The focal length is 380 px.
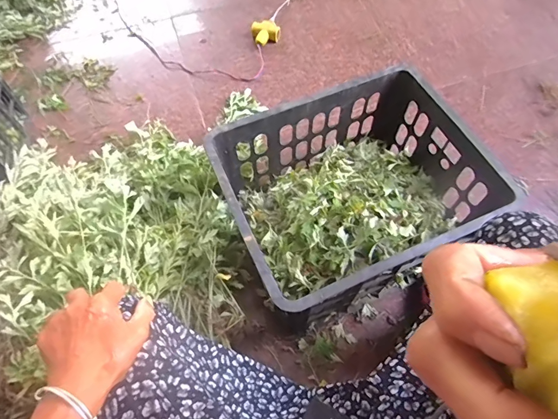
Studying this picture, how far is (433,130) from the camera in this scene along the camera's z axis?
0.786 metres

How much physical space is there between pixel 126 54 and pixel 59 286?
0.822 m

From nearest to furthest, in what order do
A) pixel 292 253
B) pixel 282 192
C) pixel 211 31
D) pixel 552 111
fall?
pixel 292 253
pixel 282 192
pixel 552 111
pixel 211 31

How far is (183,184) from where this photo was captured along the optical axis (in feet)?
2.688

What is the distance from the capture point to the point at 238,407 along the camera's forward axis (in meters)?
0.429

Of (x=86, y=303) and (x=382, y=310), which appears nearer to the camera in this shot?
(x=86, y=303)

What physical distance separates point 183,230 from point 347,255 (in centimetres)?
31.9

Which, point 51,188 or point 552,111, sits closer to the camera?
point 51,188

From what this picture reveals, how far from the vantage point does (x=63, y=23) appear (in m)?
1.270

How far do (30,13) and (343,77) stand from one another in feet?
3.414

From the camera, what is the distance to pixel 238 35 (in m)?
1.225

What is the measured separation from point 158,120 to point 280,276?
21.88 inches

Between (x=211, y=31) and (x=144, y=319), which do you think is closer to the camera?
(x=144, y=319)

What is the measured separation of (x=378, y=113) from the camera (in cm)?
88.3

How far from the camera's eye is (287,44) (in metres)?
1.207

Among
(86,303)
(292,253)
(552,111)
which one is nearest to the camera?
(86,303)

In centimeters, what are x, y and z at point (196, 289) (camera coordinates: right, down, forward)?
(-15.5, 15.0, 72.2)

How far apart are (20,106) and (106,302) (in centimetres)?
95.1

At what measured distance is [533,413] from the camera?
0.098 metres

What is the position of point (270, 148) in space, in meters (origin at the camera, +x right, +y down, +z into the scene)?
(-0.019, -0.127, 0.799)

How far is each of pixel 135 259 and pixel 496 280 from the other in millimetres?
652

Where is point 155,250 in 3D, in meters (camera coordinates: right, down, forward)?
(-0.219, 0.073, 0.679)

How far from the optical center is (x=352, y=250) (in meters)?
0.708
